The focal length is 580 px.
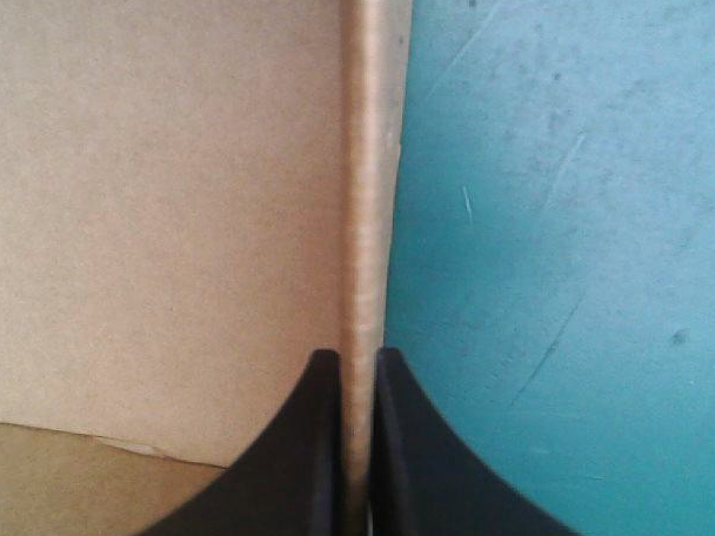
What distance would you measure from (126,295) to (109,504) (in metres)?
0.070

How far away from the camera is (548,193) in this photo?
0.554 feet

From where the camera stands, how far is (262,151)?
0.164 m

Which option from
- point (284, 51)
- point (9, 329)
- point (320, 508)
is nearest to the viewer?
point (320, 508)

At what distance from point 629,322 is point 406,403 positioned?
0.110 meters

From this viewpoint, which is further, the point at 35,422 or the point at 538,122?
the point at 35,422

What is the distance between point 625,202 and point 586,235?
14mm

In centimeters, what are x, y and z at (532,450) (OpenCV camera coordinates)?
(5.7, 5.9, 19.4)

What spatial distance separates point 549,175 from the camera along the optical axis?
16.7cm

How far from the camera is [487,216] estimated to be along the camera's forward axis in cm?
17.3

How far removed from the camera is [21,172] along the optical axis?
6.92 inches

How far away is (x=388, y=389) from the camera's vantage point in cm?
10.1

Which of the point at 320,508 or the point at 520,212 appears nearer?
the point at 320,508

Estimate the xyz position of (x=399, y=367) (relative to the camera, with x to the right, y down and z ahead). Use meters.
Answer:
(0.008, 0.019, 0.111)

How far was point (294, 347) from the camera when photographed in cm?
18.3

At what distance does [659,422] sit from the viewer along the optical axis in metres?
0.186

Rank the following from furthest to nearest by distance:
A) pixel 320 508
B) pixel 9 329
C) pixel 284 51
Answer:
pixel 9 329 → pixel 284 51 → pixel 320 508

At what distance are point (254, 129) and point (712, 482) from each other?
0.585 ft

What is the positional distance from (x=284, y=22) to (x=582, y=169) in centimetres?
9.3

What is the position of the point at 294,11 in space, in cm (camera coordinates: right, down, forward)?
(-1.7, -6.9, 15.4)

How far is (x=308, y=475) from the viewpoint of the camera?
76 millimetres

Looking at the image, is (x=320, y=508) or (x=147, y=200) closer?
(x=320, y=508)

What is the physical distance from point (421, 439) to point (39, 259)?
0.493 ft
